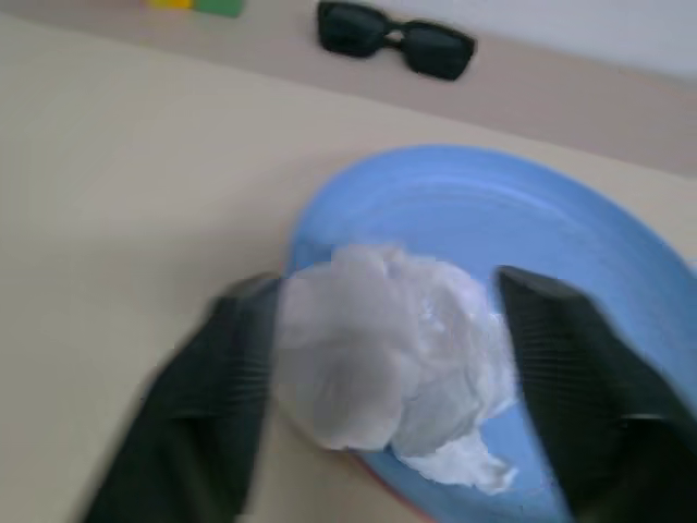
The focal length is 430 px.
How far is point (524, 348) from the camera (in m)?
0.088
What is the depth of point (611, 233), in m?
0.231
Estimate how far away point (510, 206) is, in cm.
24.1
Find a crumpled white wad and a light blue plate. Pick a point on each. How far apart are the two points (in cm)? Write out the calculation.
Crumpled white wad: pixel (392, 372), depth ≈ 12.2 cm
Light blue plate: pixel (610, 252), depth ≈ 22.8 cm
Offset in the image plane ≈ 13.2 cm
Depth offset = 22.8 - 12.2 = 10.6 cm
Straight-line distance = √(offset in the image plane² + depth offset²) = √(13.2² + 10.6²) = 16.9 cm
